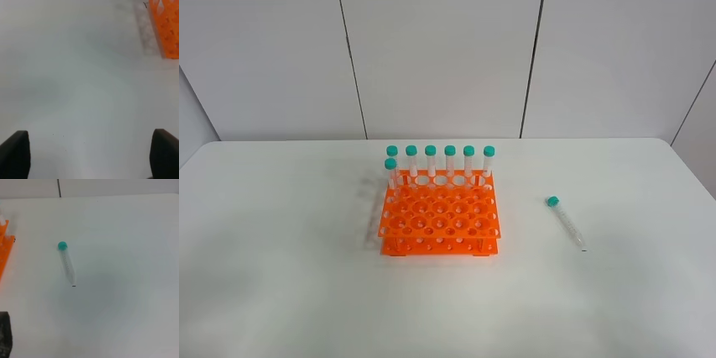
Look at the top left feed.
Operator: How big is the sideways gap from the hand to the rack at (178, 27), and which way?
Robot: 0.189 m right
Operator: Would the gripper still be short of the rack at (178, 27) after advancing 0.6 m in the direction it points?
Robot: no
